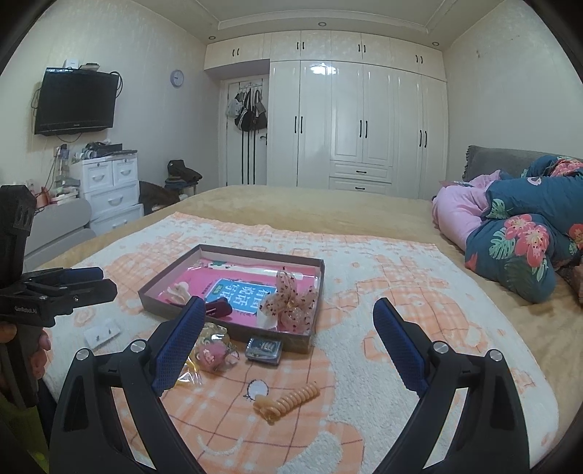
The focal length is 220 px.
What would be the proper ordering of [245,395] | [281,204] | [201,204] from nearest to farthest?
[245,395] < [201,204] < [281,204]

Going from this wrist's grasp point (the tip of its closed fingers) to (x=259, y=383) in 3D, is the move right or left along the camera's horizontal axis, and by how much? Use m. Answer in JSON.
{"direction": "left", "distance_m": 0.037}

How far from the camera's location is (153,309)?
12.56 inches

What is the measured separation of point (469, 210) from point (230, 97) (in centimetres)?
356.9

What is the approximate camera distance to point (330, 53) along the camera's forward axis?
2058 millimetres

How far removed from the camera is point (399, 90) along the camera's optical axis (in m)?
2.08

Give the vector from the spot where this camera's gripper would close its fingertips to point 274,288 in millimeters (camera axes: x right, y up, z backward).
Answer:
(-29, -57, -295)

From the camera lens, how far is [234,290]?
0.41 metres

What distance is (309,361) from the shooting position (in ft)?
0.87

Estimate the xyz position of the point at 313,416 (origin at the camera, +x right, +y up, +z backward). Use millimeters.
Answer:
(26, -187, -183)

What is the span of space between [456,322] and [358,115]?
265.7cm

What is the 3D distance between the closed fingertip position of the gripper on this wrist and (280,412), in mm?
150

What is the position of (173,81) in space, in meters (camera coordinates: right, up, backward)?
(-1.369, 1.877, -1.899)

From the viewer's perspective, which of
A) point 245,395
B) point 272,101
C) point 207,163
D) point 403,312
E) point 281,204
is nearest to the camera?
point 245,395

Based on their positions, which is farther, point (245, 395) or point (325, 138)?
point (325, 138)

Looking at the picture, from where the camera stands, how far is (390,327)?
0.294 feet

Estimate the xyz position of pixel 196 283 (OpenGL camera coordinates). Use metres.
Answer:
(-0.189, -0.089, -0.425)

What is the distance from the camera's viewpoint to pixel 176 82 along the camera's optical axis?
1.94 metres

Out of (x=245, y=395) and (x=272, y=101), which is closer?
(x=245, y=395)

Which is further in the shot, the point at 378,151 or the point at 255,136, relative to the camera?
the point at 255,136

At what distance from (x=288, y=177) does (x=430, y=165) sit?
1.85 metres

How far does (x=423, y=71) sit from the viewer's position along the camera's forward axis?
6.154 feet

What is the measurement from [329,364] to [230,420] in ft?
0.48

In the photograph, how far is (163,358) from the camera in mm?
64

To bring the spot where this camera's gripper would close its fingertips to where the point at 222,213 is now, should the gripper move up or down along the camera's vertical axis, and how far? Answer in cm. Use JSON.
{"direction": "up", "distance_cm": 14.9}

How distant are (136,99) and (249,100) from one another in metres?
1.84

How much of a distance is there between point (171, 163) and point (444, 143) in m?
3.38
